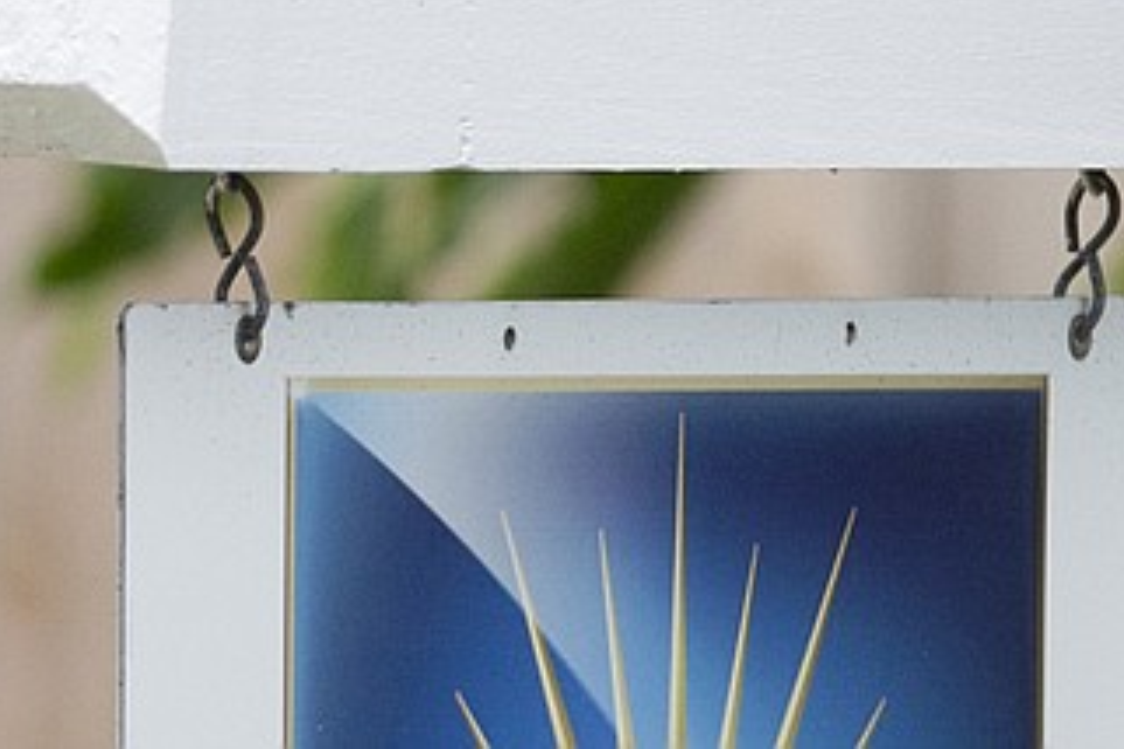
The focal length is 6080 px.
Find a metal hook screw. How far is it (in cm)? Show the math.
Pixel: (239, 260)
Edges: (225, 173), (250, 362)
Span in the image = sqrt((250 - 225)^2 + (362 - 173)^2) = 191 px
True span ≈ 5.8 cm
Distance from the camera = focal length * true span / span in the image = 6080 * 5.8 / 191 = 184.6 cm
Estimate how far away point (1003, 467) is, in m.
1.909
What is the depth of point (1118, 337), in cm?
191.9
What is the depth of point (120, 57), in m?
1.778
